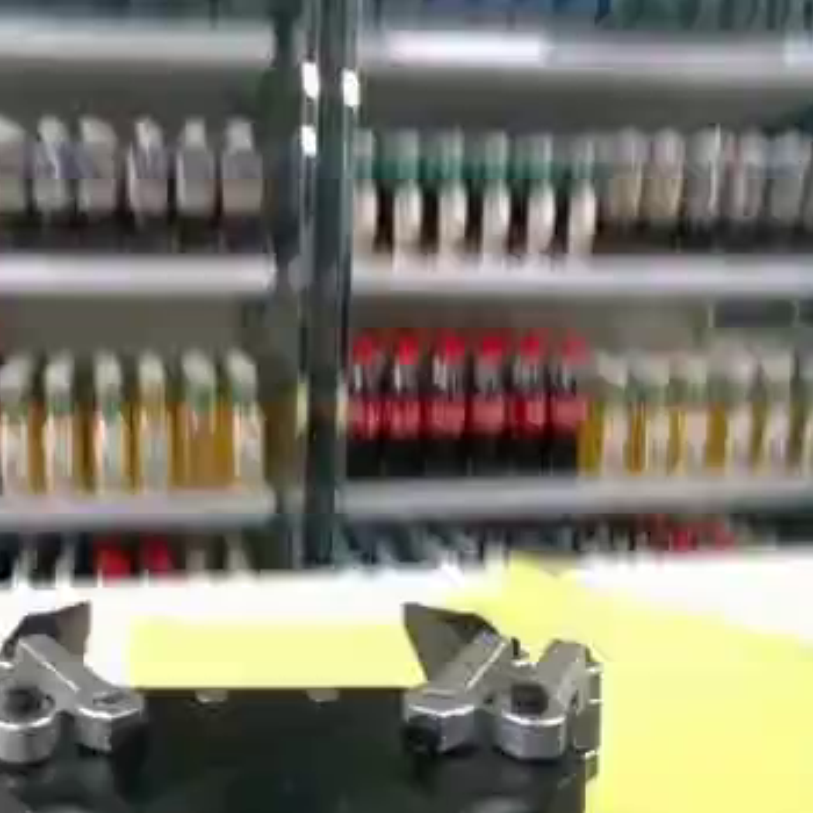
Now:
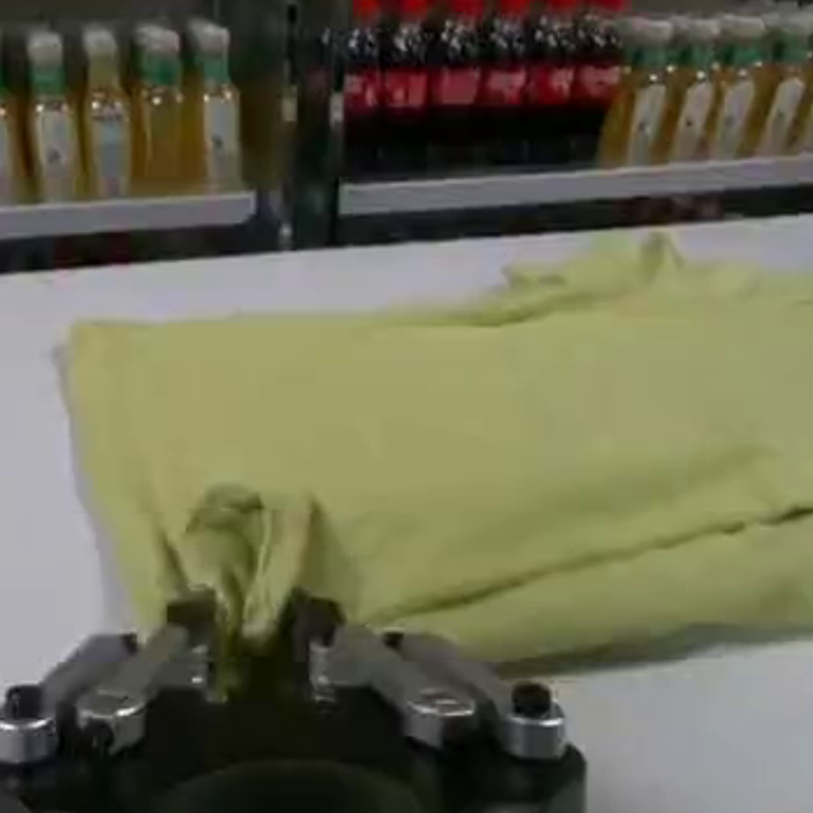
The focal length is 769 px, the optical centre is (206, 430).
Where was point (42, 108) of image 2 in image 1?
[103, 422]
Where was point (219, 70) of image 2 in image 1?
[247, 396]
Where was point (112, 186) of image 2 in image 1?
[154, 488]
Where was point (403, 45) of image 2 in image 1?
[398, 381]
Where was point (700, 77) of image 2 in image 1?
[658, 412]
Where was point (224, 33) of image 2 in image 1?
[251, 367]
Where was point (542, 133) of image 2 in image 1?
[524, 452]
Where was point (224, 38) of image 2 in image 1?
[251, 370]
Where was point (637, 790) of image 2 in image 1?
out of view
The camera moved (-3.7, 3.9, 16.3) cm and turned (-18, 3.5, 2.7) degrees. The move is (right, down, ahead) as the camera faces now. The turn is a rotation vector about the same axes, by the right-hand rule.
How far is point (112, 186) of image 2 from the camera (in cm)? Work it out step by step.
In image 1: (154, 488)
Lens distortion: small
Without the rotation = (154, 488) rotated by (18, -3.5, -2.7) degrees = (101, 246)
Disparity in y = 246 - 186 = 60 px
Pixels from centre = 246 - 430 = -184 px
Depth = (focal length * move down - pixels from centre * move ahead) / disparity = (769 * 3.9 - (-184) * 16.3) / 60 = (2999.1 - (-2999.2)) / 60 = 5998.3 / 60 = 100.0 cm
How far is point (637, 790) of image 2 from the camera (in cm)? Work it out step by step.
In image 1: out of view, so can't triangulate
Depth by eye ≈ 18.2 cm
